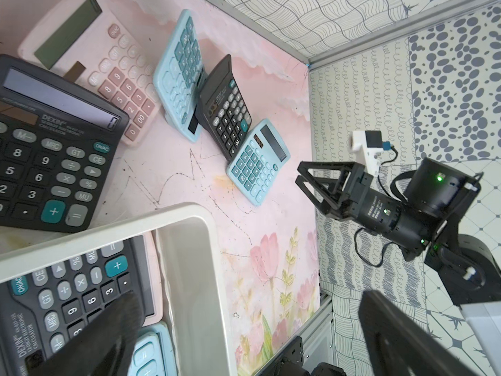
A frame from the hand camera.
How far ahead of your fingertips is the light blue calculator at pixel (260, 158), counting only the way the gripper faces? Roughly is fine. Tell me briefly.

40 cm ahead.

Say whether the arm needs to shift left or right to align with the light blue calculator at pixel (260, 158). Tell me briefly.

My answer: right.

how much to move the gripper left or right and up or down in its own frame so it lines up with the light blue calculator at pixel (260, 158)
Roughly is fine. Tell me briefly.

It's 2 cm right and 11 cm down.

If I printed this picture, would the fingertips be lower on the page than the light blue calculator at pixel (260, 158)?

Yes.

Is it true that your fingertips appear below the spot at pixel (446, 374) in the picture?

No.

